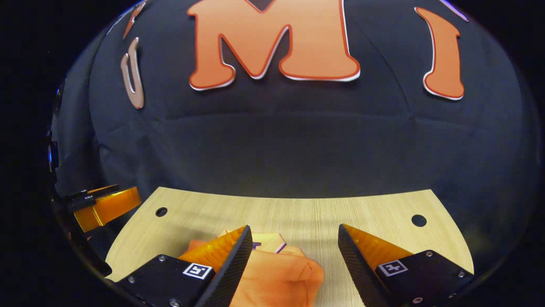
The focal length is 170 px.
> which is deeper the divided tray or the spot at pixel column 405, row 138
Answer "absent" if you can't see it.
absent
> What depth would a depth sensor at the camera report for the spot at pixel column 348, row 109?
303 millimetres.
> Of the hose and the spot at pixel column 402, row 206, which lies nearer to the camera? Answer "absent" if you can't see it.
absent
